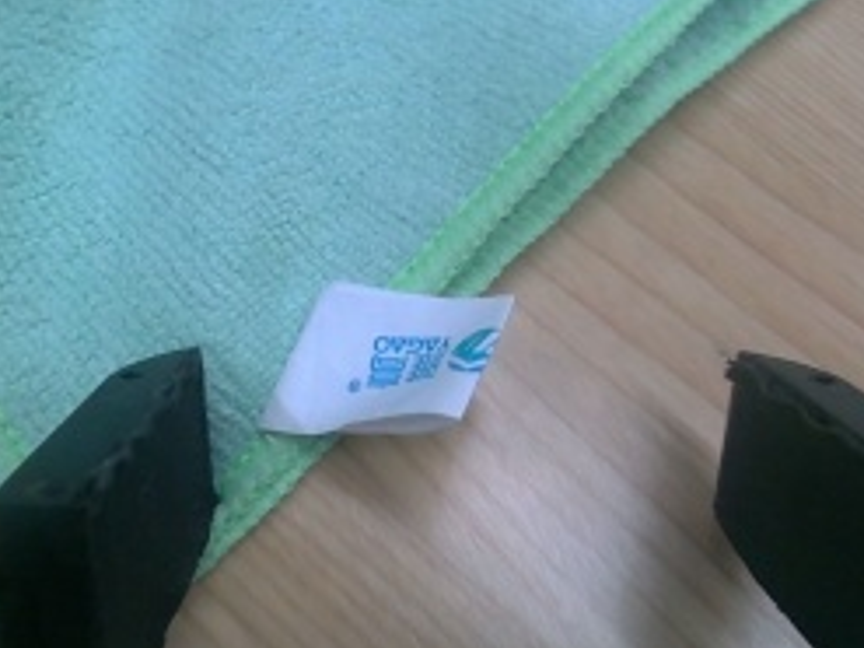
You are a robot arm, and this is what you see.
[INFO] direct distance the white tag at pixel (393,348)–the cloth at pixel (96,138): 57 mm
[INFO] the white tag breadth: 26 mm
